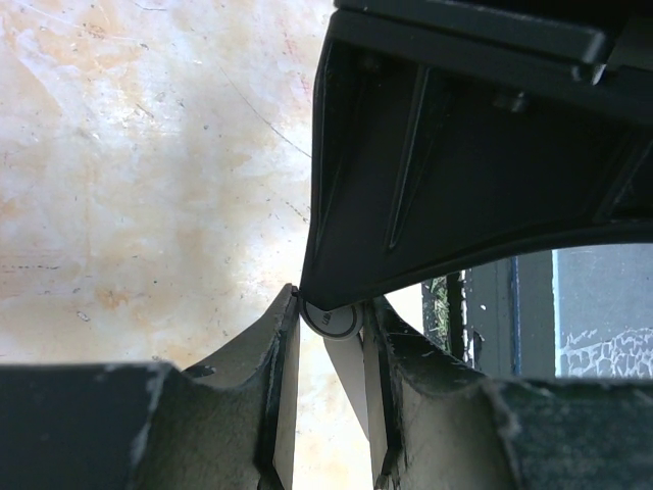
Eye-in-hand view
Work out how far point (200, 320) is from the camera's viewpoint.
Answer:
about 8.8 inches
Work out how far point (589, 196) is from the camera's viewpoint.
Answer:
about 2.9 inches
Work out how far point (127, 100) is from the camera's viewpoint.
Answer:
about 8.1 inches
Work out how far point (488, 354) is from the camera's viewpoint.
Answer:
about 13.2 inches
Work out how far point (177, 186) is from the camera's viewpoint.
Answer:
about 8.5 inches
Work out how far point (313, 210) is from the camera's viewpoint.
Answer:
about 4.5 inches
